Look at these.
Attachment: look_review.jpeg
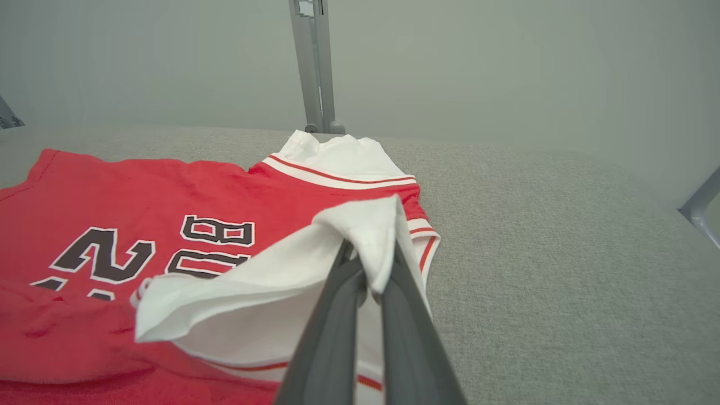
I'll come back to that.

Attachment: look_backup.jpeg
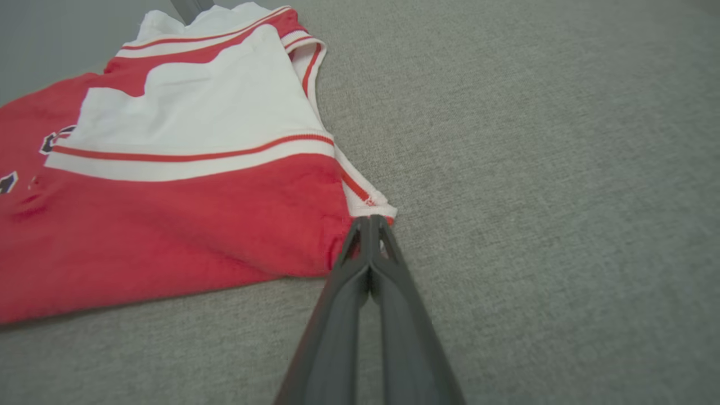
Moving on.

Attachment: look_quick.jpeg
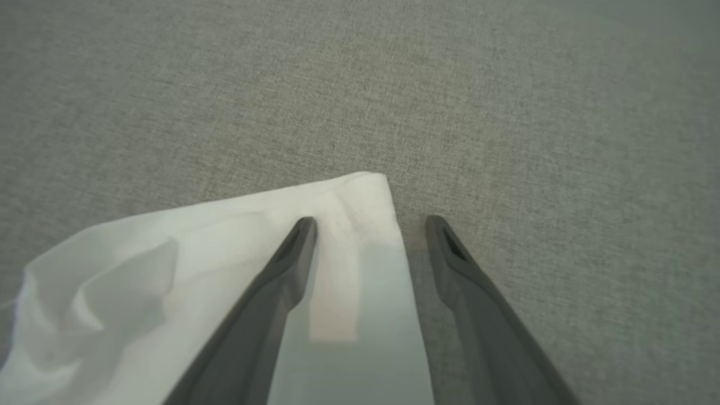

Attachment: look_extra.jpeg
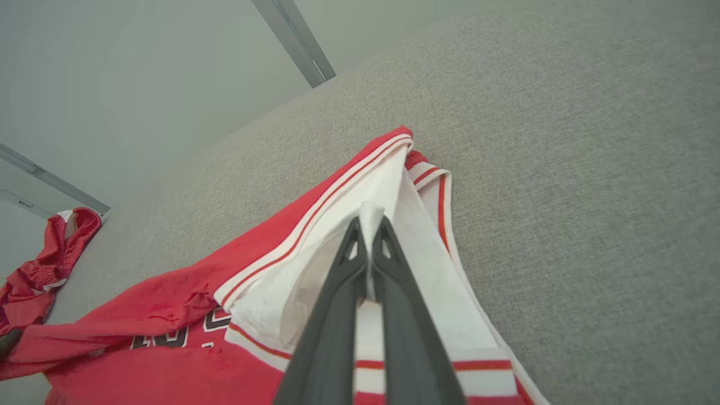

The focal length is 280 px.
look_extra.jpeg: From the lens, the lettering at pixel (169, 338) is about 0.217m away.
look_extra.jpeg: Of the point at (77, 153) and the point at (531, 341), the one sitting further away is the point at (77, 153).
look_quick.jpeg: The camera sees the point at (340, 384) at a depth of 0.087m.
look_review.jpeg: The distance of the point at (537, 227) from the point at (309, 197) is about 0.199m.
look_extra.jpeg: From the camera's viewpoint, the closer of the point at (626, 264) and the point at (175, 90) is the point at (626, 264).
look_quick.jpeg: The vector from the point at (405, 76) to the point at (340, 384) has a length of 0.124m.
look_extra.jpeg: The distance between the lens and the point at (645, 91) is 0.153m.
